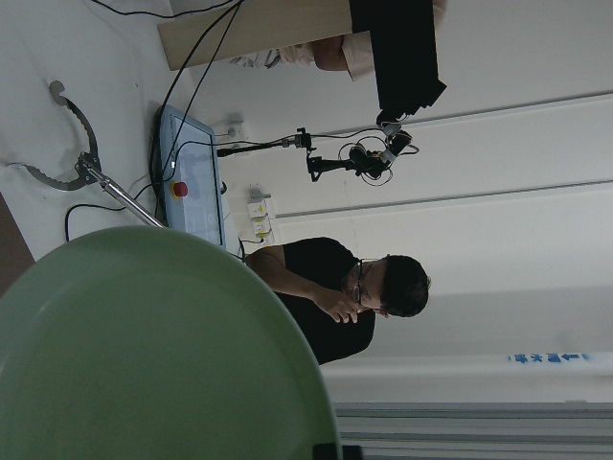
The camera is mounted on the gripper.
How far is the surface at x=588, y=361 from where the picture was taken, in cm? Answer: 223.9
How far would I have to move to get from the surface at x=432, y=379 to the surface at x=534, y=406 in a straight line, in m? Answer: 2.198
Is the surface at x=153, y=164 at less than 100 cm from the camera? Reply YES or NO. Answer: YES
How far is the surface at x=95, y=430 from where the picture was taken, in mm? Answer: 197
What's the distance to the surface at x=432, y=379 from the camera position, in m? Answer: 2.451
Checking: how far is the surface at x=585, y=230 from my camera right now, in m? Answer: 2.313
